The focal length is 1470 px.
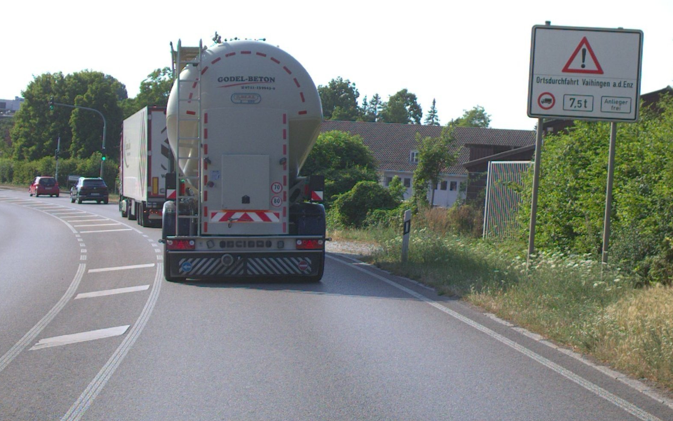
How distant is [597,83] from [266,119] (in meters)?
5.31

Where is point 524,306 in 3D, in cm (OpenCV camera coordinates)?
(224, 113, 1749)

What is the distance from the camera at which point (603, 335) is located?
1331 centimetres

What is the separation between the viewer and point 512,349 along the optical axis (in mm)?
13909

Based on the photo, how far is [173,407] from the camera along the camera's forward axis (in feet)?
33.3

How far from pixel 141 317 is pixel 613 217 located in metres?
11.0

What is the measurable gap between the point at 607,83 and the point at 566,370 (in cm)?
821

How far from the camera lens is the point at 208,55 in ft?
77.8

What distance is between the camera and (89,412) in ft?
32.6

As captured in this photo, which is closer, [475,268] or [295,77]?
[295,77]

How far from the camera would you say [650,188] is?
2357 cm

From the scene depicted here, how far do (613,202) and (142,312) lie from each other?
10380 millimetres

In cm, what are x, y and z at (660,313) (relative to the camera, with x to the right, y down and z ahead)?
(308, 97, 1393)

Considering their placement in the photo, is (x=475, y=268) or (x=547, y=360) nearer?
(x=547, y=360)

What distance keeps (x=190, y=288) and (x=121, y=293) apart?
1412mm

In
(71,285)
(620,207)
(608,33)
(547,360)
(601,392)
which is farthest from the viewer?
(620,207)

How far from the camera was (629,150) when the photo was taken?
82.8 feet

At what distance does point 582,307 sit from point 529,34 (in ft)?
16.1

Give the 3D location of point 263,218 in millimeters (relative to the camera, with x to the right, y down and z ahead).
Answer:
(-1110, 115, 22371)

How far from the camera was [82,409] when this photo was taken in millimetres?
10007

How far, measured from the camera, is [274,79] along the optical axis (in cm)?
2266

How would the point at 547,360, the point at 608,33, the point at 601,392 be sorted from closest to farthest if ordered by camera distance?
the point at 601,392 → the point at 547,360 → the point at 608,33
